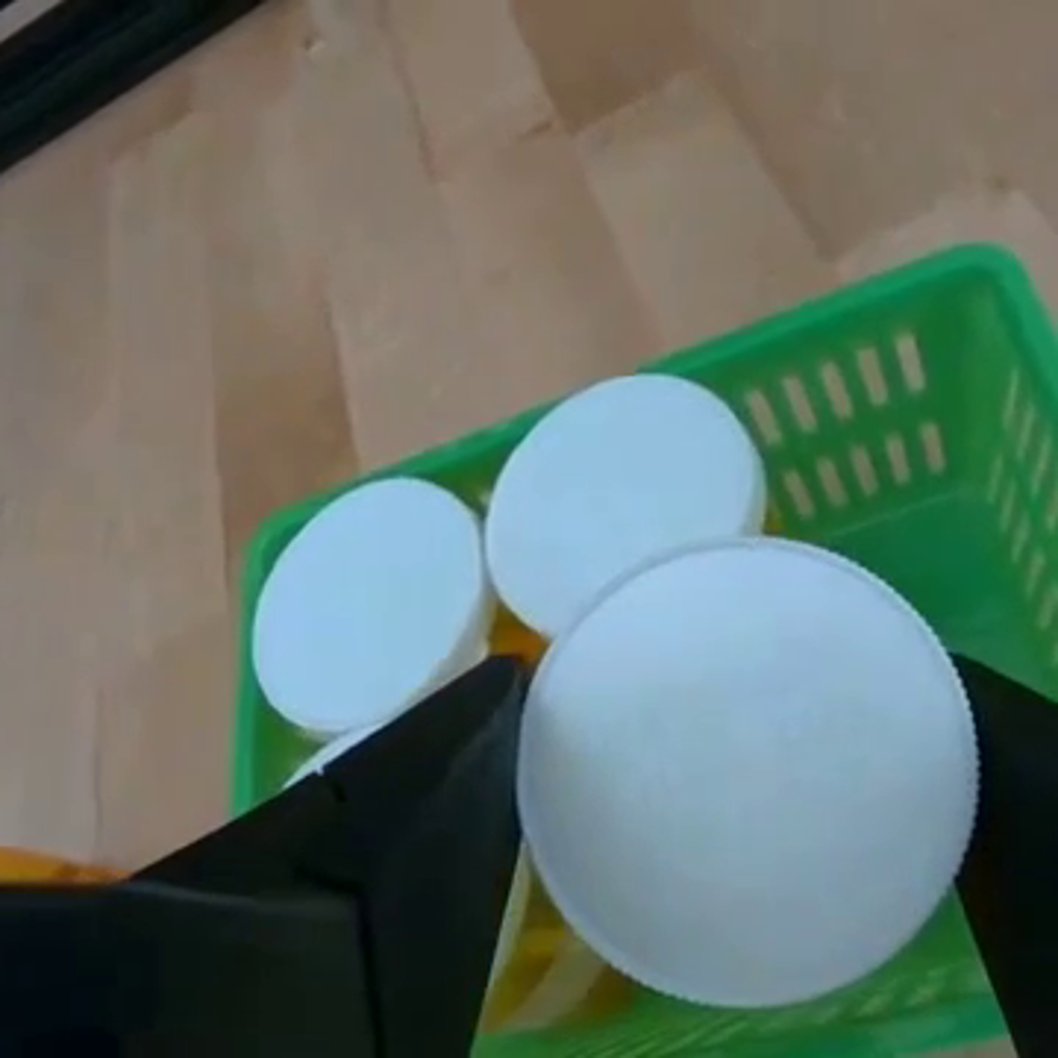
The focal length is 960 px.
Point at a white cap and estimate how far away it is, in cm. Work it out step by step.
Position in the image: (747, 768)
Edges: (584, 939), (912, 611)
Size in the image = sqrt((912 - 584)^2 + (939 - 611)^2) = 464 px
Physical size: about 4.3 cm
Distance = focal length * physical size / size in the image = 960 * 4.3 / 464 = 8.9 cm
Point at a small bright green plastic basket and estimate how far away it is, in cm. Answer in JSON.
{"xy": [906, 395], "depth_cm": 17.6}
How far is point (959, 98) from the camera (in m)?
0.245
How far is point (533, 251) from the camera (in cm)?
28.4
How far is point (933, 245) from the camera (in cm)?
22.8
